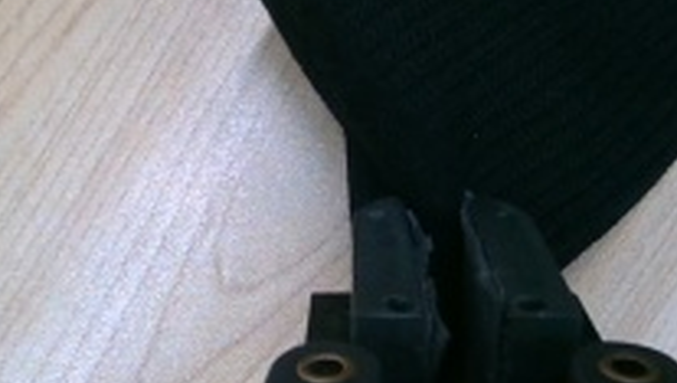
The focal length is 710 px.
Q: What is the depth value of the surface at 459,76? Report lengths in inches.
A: 3.9 in
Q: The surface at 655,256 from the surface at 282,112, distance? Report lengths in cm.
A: 8.2 cm
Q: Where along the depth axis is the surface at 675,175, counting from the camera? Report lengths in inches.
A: 5.7 in
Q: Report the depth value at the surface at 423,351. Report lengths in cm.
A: 7.6 cm
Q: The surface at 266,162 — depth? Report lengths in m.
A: 0.144 m
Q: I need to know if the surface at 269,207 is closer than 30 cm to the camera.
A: yes
